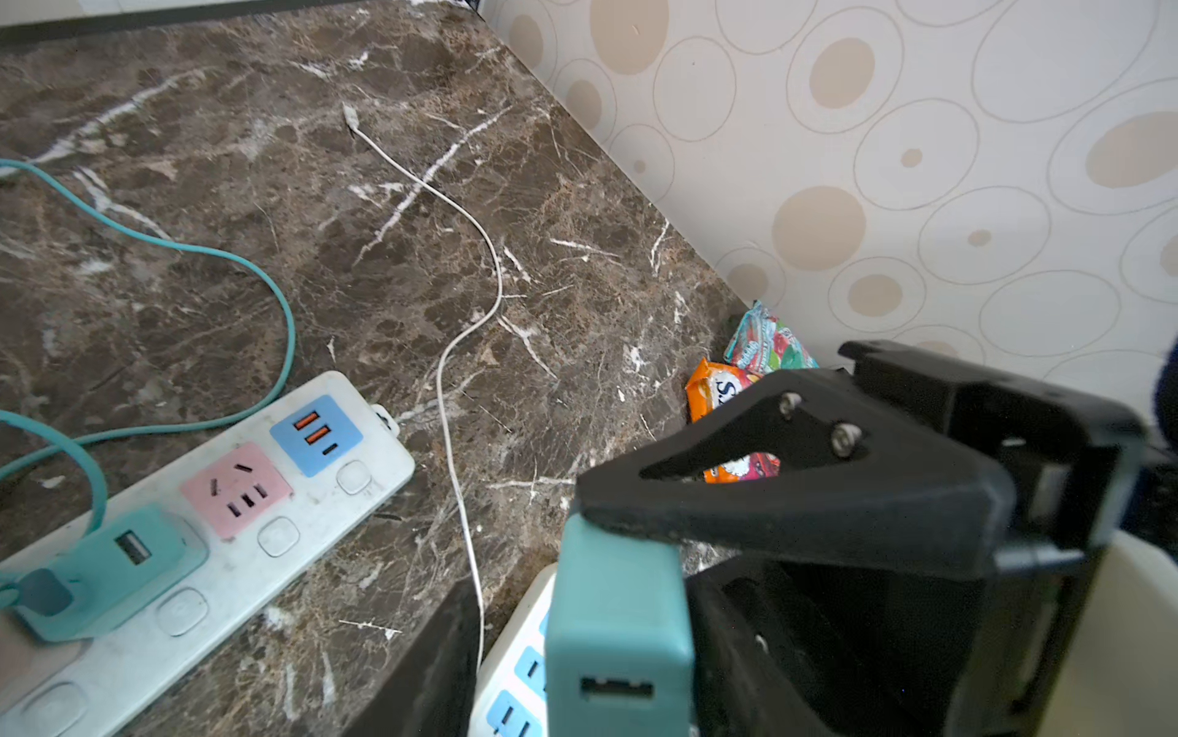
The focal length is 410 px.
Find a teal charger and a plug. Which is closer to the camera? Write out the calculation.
Teal charger: at (108, 569), depth ≈ 15.1 cm
Plug: at (618, 637), depth ≈ 6.9 cm
Comparison: 6.9 < 15.1
Closer: plug
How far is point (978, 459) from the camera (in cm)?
7.6
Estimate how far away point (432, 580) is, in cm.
26.1
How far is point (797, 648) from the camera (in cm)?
11.6
